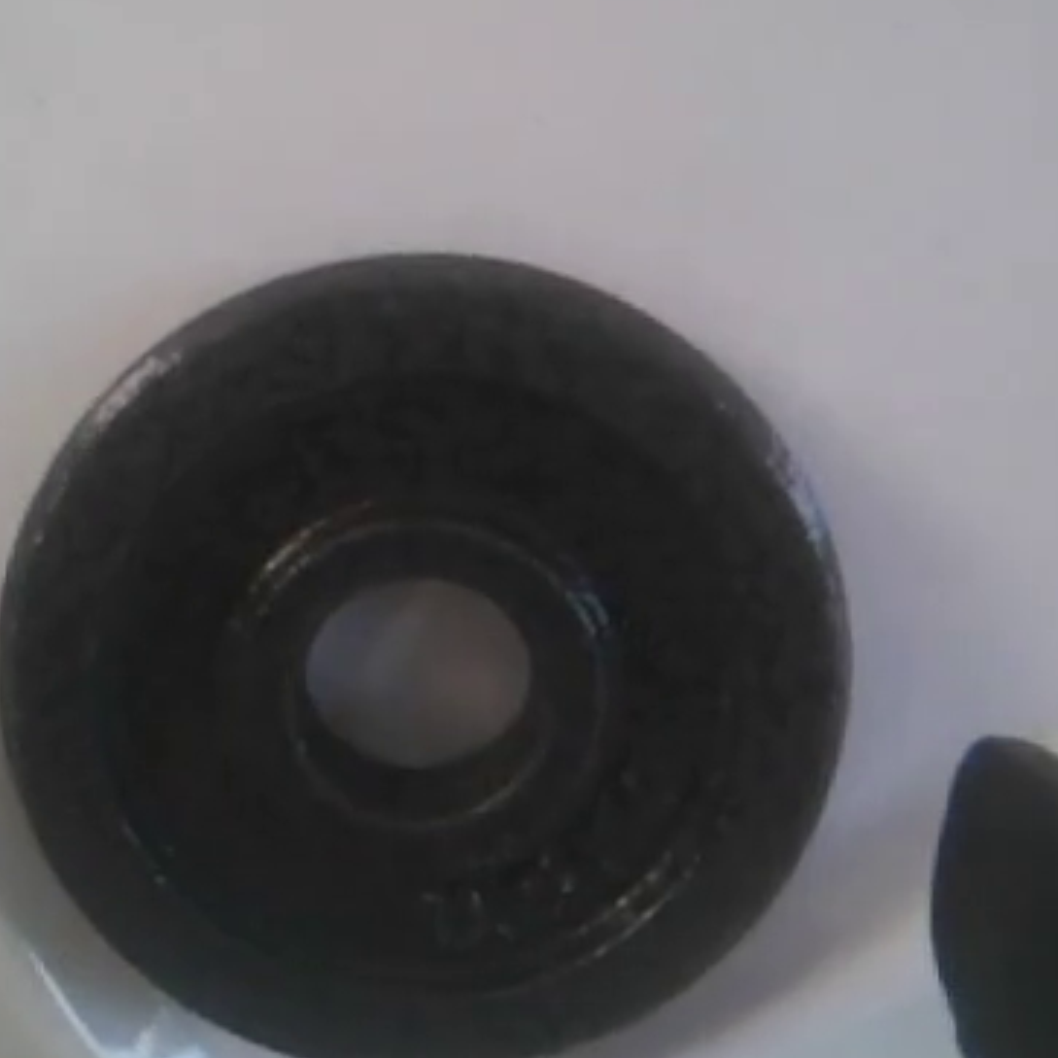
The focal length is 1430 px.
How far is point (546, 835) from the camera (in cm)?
16.2
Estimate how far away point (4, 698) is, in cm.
16.0
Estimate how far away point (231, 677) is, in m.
0.161
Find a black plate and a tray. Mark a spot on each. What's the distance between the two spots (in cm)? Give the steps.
Black plate: pixel (179, 674), depth ≈ 16.0 cm
Tray: pixel (324, 120), depth ≈ 17.4 cm
Difference in the image plane ≈ 6.7 cm
Depth difference = 17.4 − 16.0 = 1.4 cm
Total distance = √(difference in the image plane² + depth difference²) = √(6.7² + 1.4²) = 6.8 cm
